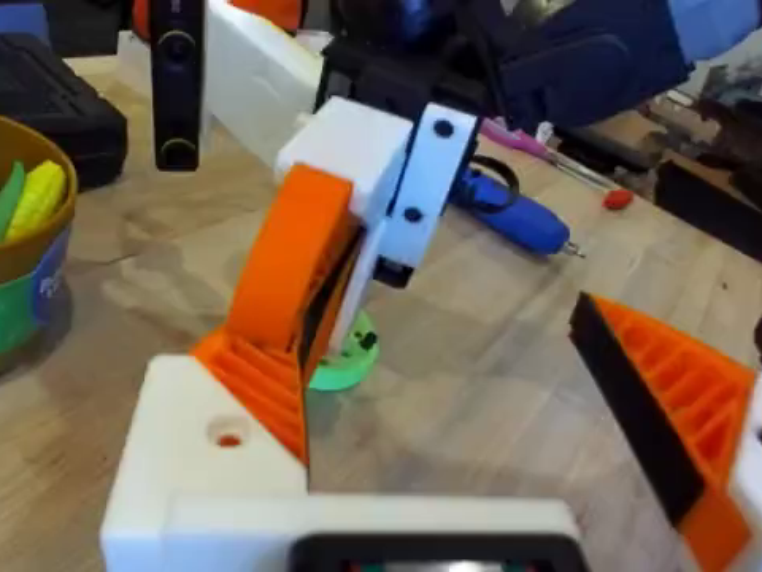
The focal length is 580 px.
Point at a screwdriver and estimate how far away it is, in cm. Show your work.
Position in the image: (526, 223)
Edge pixels: (510, 240), (533, 200)
Size in pixels = sqrt((533 - 510)**2 + (240 - 200)**2) = 46 px
Actual size ~ 4.6 cm
Distance = focal length * actual size / size in pixels = 580 * 4.6 / 46 = 58.0 cm
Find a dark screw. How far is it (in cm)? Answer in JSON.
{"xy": [445, 129], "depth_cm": 20.7}
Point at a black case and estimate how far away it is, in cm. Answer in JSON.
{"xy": [0, 73], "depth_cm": 44.3}
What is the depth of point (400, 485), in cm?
33.5
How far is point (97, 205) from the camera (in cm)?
45.3
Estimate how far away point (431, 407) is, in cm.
39.0
